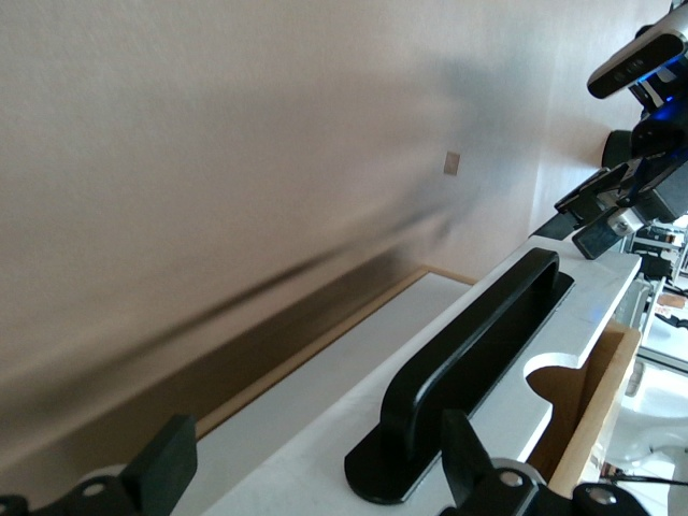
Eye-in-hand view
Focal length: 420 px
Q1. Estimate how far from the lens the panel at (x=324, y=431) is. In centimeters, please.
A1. 19 centimeters.

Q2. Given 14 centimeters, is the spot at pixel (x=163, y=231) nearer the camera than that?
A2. No

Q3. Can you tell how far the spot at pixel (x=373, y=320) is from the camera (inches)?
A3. Looks like 15 inches.

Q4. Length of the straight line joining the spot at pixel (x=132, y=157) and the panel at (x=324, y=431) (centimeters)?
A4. Roughly 16 centimeters in a straight line.

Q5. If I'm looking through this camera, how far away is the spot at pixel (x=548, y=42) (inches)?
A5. The camera is 22 inches from the spot at pixel (x=548, y=42).

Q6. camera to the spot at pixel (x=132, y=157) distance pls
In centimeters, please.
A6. The spot at pixel (x=132, y=157) sits about 21 centimeters away.

